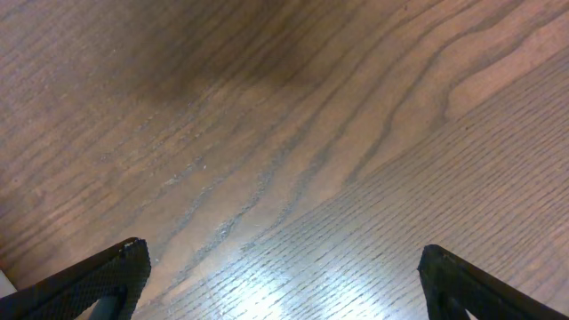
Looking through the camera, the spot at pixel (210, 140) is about 18.2 centimeters away.
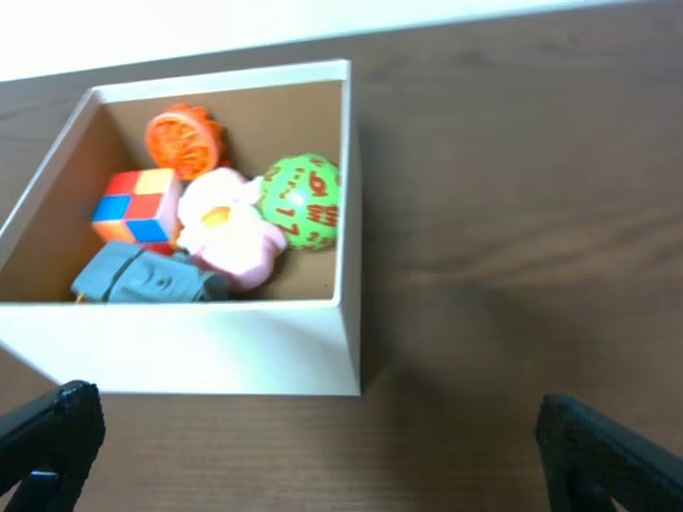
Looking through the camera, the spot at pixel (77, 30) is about 50.0 centimeters away.
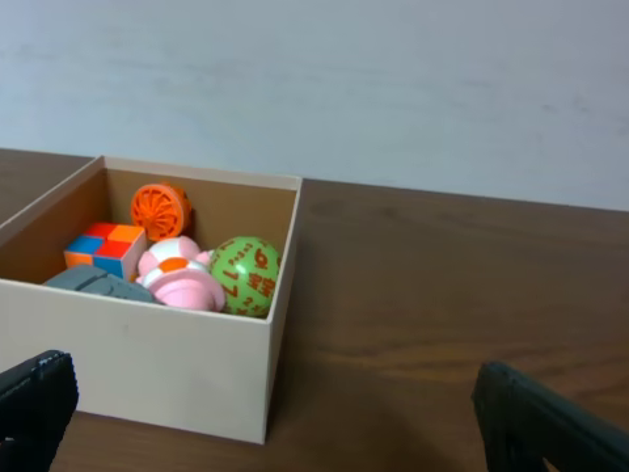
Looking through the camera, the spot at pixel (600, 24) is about 49.9 centimeters away.
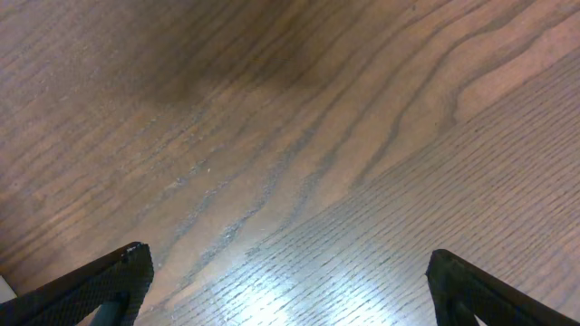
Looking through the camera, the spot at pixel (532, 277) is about 19.9 centimeters away.
